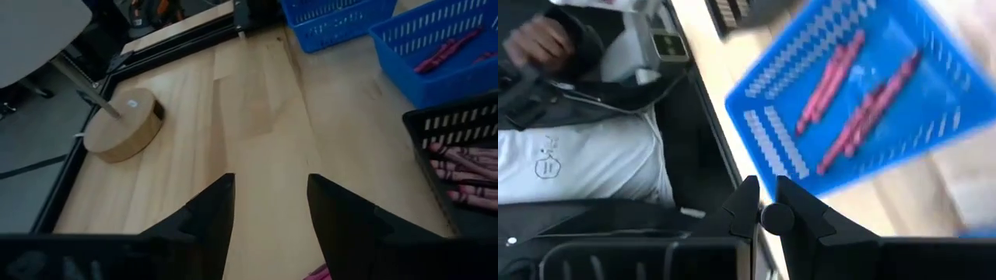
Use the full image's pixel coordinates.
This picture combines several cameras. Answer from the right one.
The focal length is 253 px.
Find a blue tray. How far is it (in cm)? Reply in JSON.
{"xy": [864, 92], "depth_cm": 19.1}
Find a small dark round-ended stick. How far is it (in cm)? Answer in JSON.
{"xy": [772, 218], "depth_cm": 7.4}
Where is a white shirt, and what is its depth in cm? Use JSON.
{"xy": [583, 162], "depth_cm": 37.0}
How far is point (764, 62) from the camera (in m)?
0.194
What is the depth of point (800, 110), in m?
0.232
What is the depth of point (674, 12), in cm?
35.8
